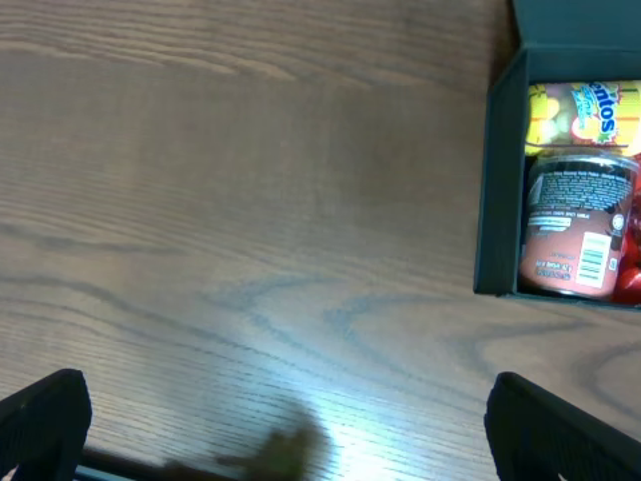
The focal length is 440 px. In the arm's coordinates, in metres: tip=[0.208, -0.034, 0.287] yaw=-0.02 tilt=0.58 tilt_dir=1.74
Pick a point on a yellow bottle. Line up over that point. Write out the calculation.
Yellow bottle: pixel (596, 114)
Going straight down, the gripper lands at: (322, 317)
Error right in the image ≈ 0.206 m
Error up in the image ≈ 0.156 m
Image right, in the arm's axes = (cos(yaw), sin(yaw)) = (cos(-0.02), sin(-0.02)) = (1.000, -0.020)
Image up, in the arm's axes = (-sin(yaw), cos(yaw)) = (0.020, 1.000)
Move = error right × image right + error up × image up = 0.206 × (1.000, -0.020) + 0.156 × (0.020, 1.000) = (0.209, 0.152) m
Target = tip + move = (0.208, -0.034) + (0.209, 0.152) = (0.417, 0.118) m
Length of the move = √(0.209² + 0.152²) = 0.258 m
Already lined up (within 0.02 m)? 0.258 ≥ 0.02, so no
